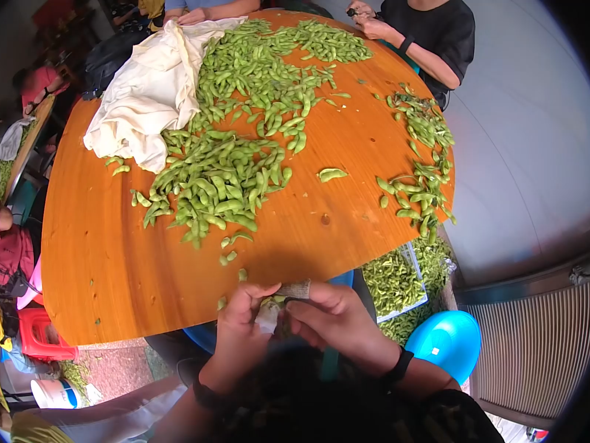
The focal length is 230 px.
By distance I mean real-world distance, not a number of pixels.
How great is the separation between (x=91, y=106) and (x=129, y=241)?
64.3 cm

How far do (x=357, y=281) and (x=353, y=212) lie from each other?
27.8 cm

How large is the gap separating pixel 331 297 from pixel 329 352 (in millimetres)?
88

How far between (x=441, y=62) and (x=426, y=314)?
1.16 meters

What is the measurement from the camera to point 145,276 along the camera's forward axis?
0.999ft

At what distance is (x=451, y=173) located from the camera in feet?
1.23

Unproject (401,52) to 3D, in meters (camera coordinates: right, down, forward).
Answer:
(0.375, -0.564, 0.544)

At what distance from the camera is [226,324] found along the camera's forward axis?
0.735ft

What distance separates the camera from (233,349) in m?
0.22

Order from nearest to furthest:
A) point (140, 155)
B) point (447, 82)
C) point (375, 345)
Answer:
point (375, 345) < point (140, 155) < point (447, 82)

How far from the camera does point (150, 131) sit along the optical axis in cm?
35.4

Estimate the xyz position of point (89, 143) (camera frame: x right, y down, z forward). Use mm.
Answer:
(-526, -205, 380)

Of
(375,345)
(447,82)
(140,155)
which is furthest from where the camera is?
(447,82)

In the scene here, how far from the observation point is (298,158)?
14.68 inches

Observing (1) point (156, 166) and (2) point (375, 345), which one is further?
(1) point (156, 166)

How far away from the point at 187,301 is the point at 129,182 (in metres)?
0.28

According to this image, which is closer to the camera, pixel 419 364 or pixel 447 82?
pixel 419 364

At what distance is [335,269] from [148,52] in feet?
1.86

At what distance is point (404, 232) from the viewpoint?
1.096 ft

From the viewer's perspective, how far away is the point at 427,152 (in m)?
0.39

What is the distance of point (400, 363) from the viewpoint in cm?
22.5

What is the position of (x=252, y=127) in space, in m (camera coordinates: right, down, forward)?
(-0.079, -0.179, 0.398)
